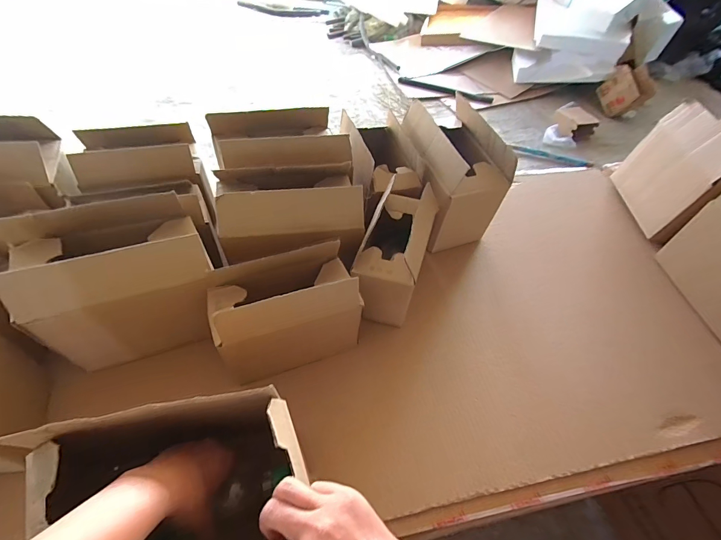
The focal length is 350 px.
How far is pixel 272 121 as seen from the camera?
0.67 m

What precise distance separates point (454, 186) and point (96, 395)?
0.67 meters

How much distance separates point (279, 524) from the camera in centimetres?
25.0

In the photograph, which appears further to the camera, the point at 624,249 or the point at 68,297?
the point at 624,249

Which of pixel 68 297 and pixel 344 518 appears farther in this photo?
pixel 68 297

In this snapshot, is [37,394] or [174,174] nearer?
[37,394]

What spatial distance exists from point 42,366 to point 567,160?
2.86 m

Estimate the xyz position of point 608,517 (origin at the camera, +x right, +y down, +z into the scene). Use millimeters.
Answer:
(774, 771, 1085)

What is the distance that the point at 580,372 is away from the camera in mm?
643

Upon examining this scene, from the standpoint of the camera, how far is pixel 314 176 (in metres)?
0.61

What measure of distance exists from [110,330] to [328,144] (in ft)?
1.42

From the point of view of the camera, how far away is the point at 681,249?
71.9cm

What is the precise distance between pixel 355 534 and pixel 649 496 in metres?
1.18

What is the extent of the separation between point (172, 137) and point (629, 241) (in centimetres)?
101.0

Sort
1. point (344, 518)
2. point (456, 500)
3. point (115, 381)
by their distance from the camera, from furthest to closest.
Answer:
point (115, 381) → point (456, 500) → point (344, 518)

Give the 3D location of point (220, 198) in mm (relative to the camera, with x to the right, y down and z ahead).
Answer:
(-206, -105, 516)

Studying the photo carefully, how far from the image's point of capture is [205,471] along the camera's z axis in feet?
1.04

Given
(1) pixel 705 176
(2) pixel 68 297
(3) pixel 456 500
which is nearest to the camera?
(2) pixel 68 297

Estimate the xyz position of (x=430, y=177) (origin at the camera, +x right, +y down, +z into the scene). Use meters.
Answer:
(0.133, -0.177, 0.661)

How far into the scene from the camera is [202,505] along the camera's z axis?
0.30 metres

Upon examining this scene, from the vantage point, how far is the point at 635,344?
0.82 metres

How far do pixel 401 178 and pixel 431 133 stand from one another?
102 mm

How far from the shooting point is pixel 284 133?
2.265ft
